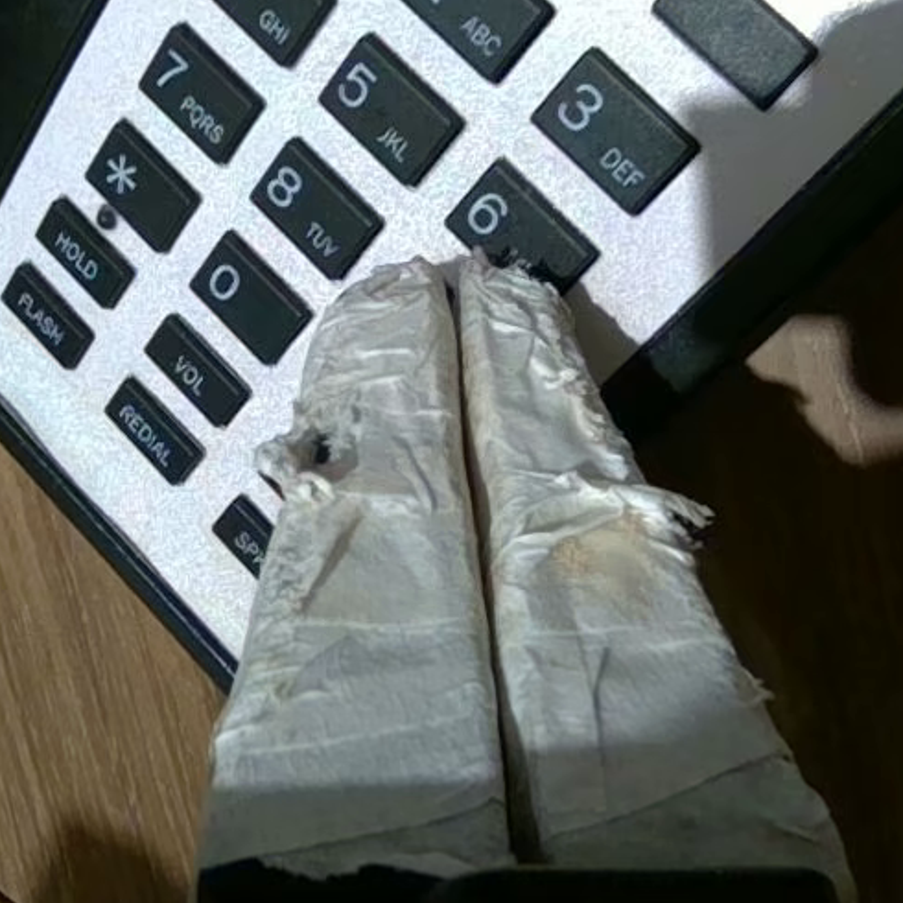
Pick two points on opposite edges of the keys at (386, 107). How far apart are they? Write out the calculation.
True size ≈ 1.5 cm
Endpoints: (342, 65), (437, 157)
Apparent size = √((437 − 342)² + (157 − 65)²) = 132 px
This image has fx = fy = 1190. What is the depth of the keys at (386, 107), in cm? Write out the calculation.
Depth = focal length × true size ÷ apparent size = 1190 × 1.5 ÷ 132 = 13.5 cm
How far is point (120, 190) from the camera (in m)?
0.149
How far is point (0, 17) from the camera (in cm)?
16.4
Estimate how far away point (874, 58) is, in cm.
10.7
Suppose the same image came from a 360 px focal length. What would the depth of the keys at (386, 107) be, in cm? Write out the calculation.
Depth = focal length × true size ÷ apparent size = 360 × 1.5 ÷ 132 = 4.1 cm
